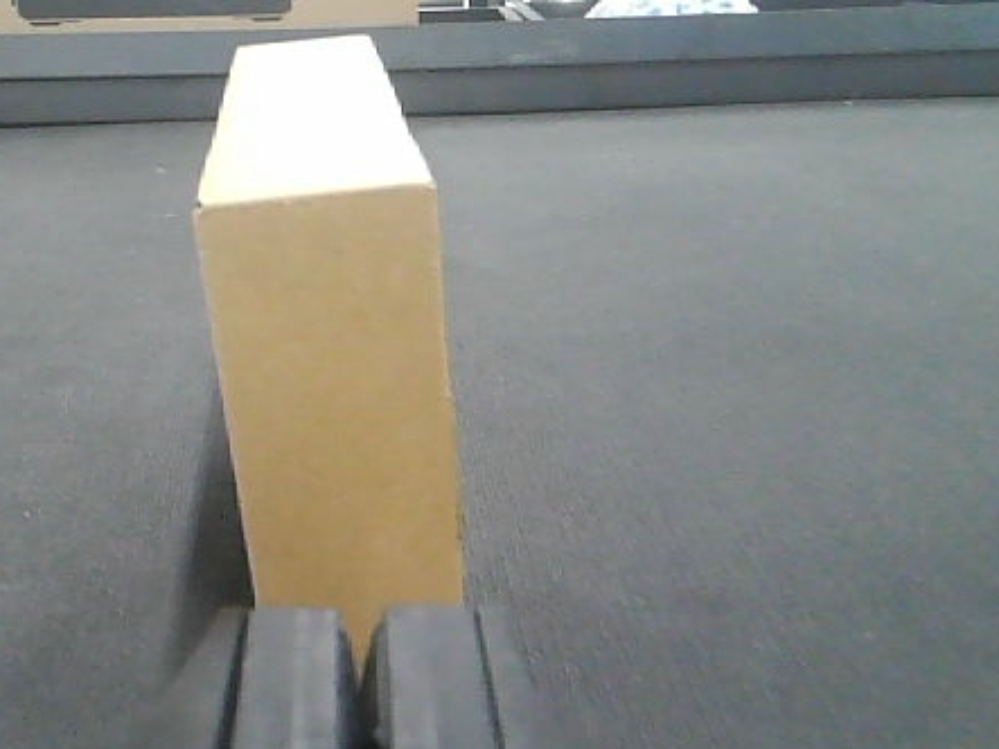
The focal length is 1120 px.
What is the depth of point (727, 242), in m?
0.66
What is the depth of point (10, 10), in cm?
97.4
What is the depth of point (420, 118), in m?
1.00
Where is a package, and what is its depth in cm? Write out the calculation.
Pixel: (332, 355)
Edges: (217, 358), (444, 337)
Size in pixels = sqrt((444 - 217)^2 + (358 - 337)^2) = 228 px
Real size: about 5.1 cm
Depth = focal length * real size / size in pixels = 1120 * 5.1 / 228 = 25.1 cm
